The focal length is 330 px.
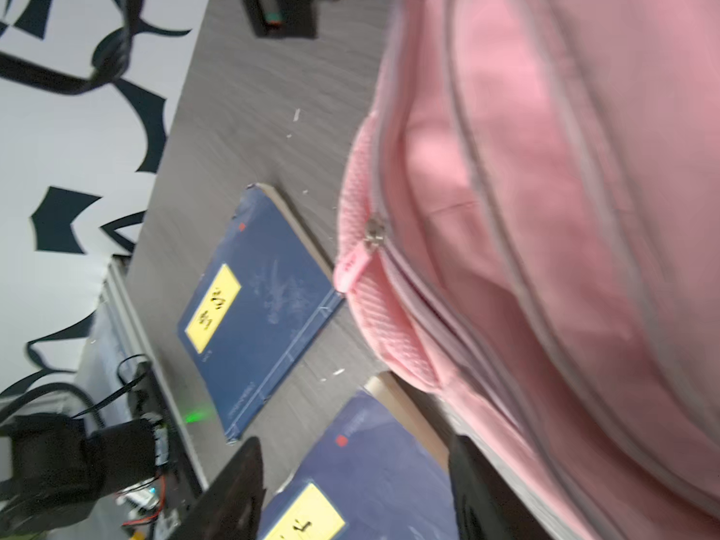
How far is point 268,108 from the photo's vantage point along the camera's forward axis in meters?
0.310

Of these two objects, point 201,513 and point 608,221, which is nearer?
point 201,513

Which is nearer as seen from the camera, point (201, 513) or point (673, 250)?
point (201, 513)

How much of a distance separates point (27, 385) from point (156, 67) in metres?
0.556

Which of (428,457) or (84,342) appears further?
(84,342)

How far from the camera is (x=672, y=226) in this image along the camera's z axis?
102 millimetres

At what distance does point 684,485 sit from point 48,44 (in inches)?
24.88

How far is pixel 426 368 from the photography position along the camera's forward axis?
144mm

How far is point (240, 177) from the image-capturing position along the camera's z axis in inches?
13.09

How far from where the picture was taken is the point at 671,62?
0.333ft

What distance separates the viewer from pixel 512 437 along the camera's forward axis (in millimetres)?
120

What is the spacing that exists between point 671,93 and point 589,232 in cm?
4.5

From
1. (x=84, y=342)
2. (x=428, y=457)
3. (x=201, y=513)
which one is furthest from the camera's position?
(x=84, y=342)

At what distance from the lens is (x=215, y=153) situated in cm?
36.6

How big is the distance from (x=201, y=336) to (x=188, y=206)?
0.518 ft

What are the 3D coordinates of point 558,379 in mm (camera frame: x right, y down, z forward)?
(75, 39, 124)

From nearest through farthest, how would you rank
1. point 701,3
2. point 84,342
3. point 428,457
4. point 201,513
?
point 201,513
point 701,3
point 428,457
point 84,342

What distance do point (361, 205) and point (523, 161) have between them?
0.070m

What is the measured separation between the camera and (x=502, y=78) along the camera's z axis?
0.123 meters

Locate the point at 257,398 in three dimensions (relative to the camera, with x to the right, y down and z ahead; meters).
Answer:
(-0.088, 0.103, 0.282)

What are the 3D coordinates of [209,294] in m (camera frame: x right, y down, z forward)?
(-0.147, 0.023, 0.320)

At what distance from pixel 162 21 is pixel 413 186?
0.480 metres

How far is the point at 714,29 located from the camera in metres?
0.097
